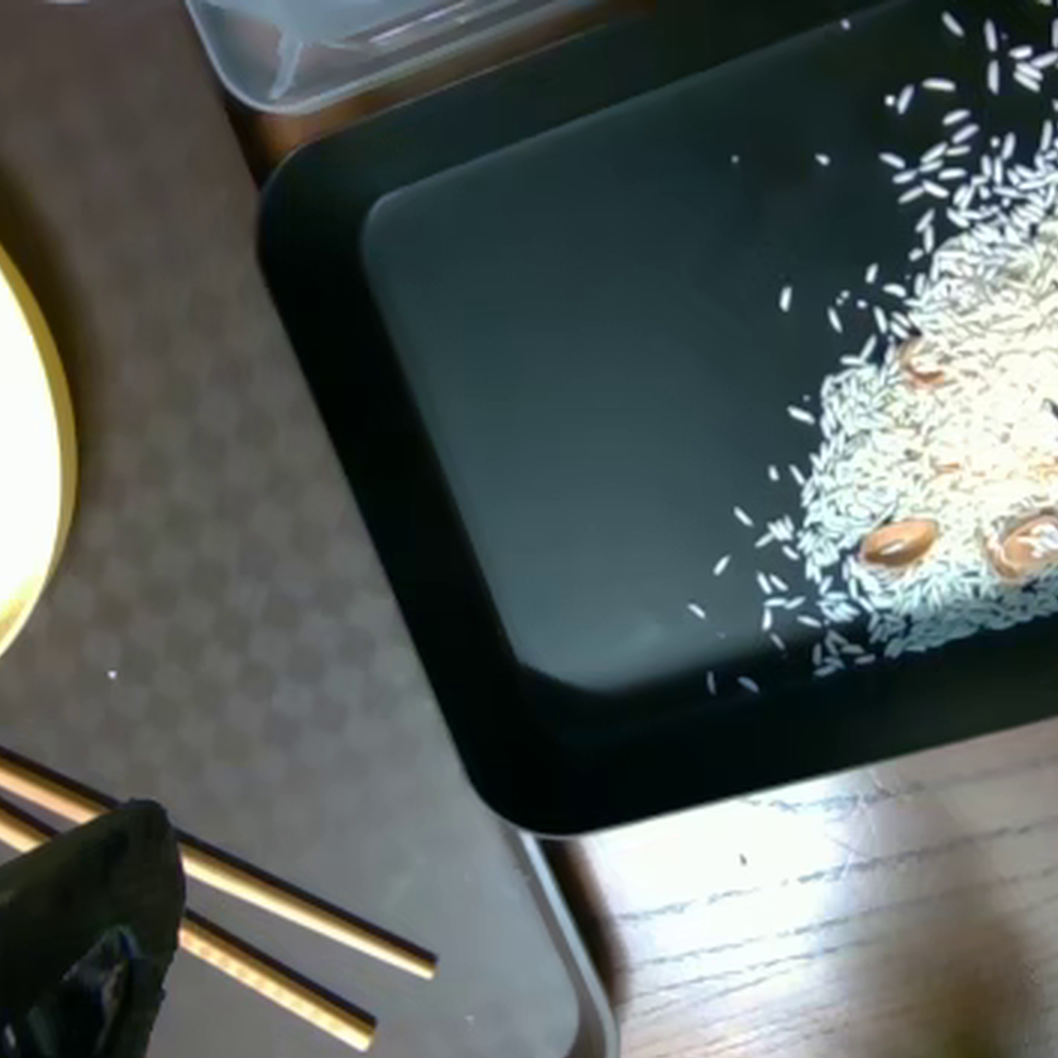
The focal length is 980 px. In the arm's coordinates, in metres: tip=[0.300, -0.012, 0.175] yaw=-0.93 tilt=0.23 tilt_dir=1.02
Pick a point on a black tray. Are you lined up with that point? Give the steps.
Black tray: at (552, 229)
Going straight down, the gripper lands at: (707, 517)
Offset right in the image ≈ -0.041 m
Offset up in the image ≈ 0.078 m
Image right, in the arm's axes = (cos(yaw), sin(yaw)) = (cos(-0.93), sin(-0.93)) = (0.598, -0.802)
Image up, in the arm's axes = (-sin(yaw), cos(yaw)) = (0.802, 0.598)
Move = offset right × image right + offset up × image up = -0.041 × (0.598, -0.802) + 0.078 × (0.802, 0.598) = (0.038, 0.080) m
New position = tip + move = (0.300, -0.012) + (0.038, 0.080) = (0.338, 0.068) m
Length of the move = √(0.038² + 0.080²) = 0.089 m
Lined up (within 0.02 m)? 0.089 ≥ 0.02, so no
